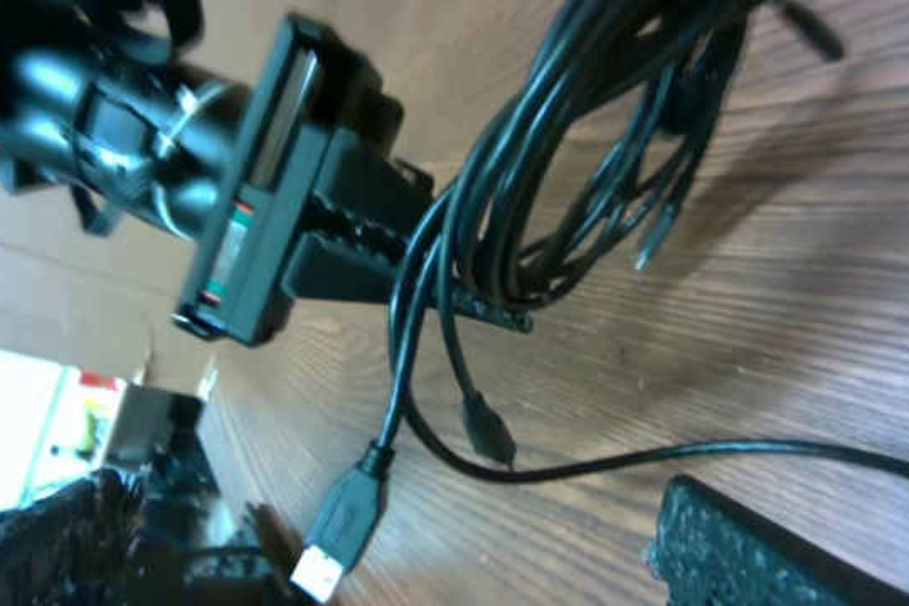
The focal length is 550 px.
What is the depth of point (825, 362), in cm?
18.2
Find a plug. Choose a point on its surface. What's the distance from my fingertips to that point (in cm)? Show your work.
Where the fingertips would meet: at (403, 501), depth ≈ 9.5 cm
Plug: at (354, 505), depth ≈ 15.6 cm
Ahead = object depth - fingertip depth = 15.6 - 9.5 = 6.1 cm
Right of the fingertips ≈ -1.4 cm
Down from the fingertips ≈ 2.4 cm
Total distance = sqrt(ahead^2 + right^2 + down^2) = sqrt(6.1^2 + (-1.4)^2 + 2.4^2) = 6.7 cm
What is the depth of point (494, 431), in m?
0.19
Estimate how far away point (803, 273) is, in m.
0.20
